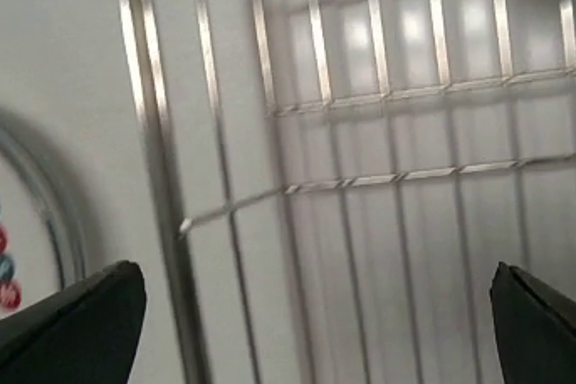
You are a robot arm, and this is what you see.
sideways move to the rack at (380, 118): Right 0.023 m
forward gap from the gripper tips along the gripper's pointing direction to the rack: 0.156 m
